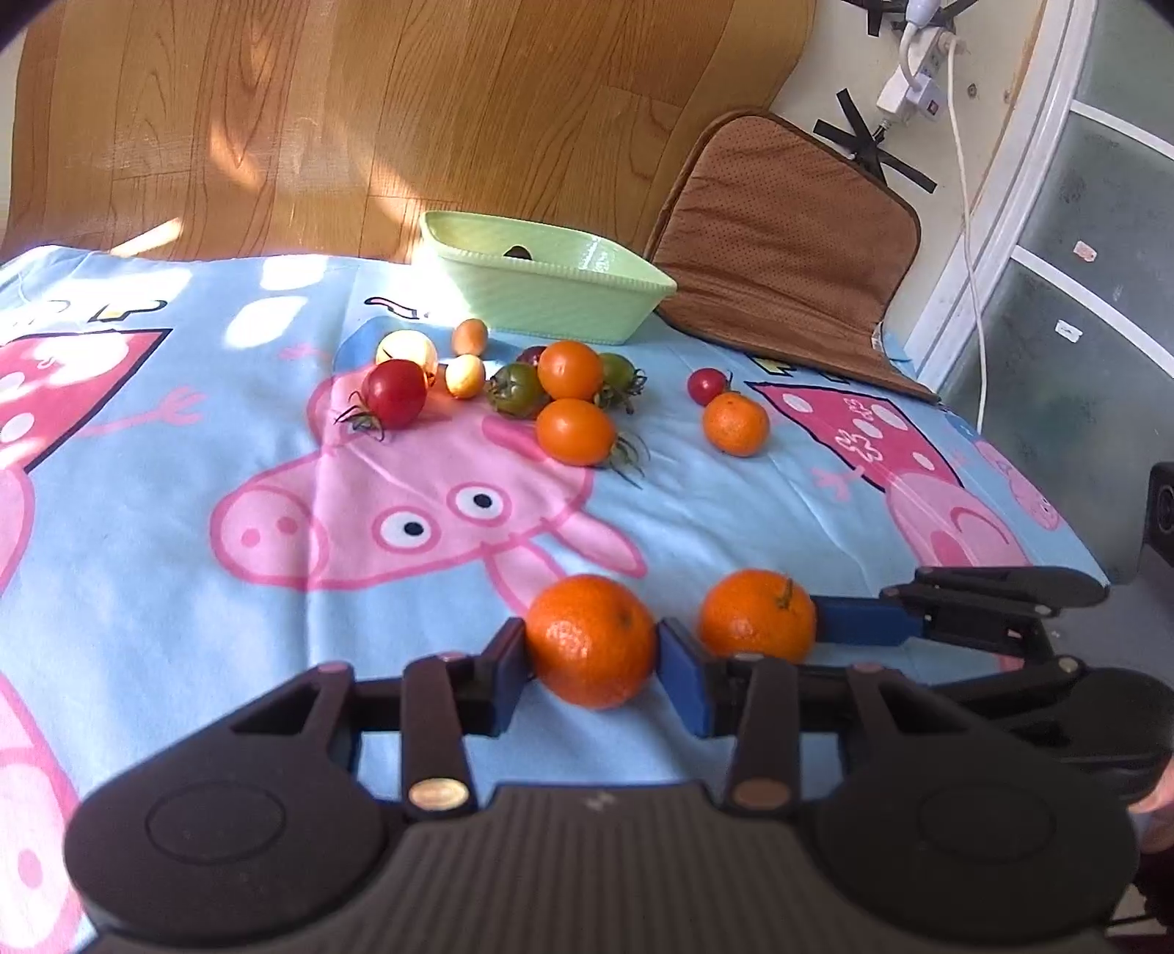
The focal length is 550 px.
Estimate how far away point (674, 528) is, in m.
0.234
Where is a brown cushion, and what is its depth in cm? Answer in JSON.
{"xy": [792, 235], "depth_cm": 53.7}
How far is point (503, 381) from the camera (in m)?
0.249
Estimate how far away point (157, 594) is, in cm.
13.1
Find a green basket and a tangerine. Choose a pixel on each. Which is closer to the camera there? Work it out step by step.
Green basket: at (547, 283), depth ≈ 31.9 cm
Tangerine: at (591, 641), depth ≈ 13.8 cm
Compare the depths: 13.8 < 31.9
Closer to the camera: tangerine
